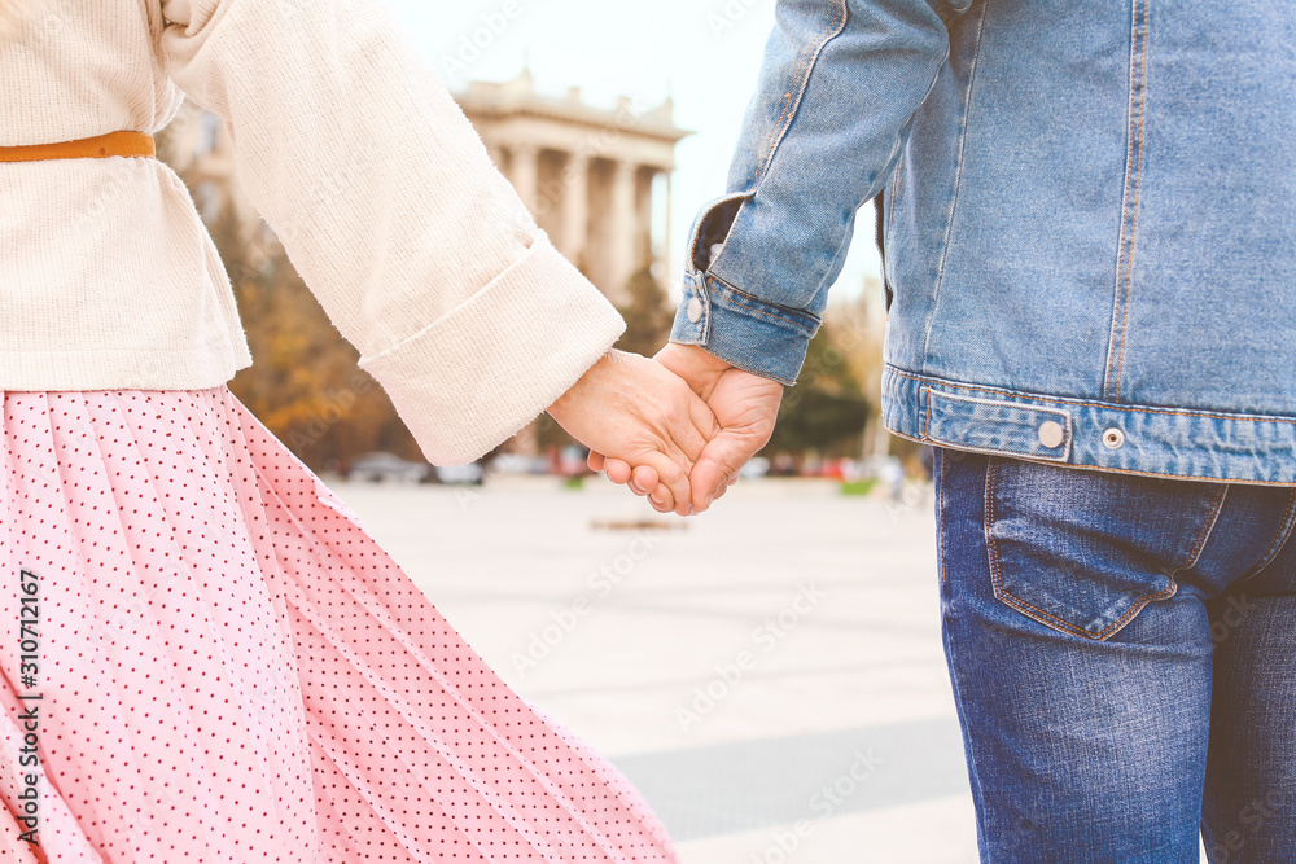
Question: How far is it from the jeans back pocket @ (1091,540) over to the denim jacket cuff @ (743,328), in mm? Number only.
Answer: 316

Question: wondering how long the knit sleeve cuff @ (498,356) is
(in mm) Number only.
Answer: 150

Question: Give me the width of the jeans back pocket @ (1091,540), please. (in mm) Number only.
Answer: 138

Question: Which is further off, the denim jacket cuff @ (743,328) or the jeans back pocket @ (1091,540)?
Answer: denim jacket cuff

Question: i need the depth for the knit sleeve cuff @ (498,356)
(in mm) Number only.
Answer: 1163

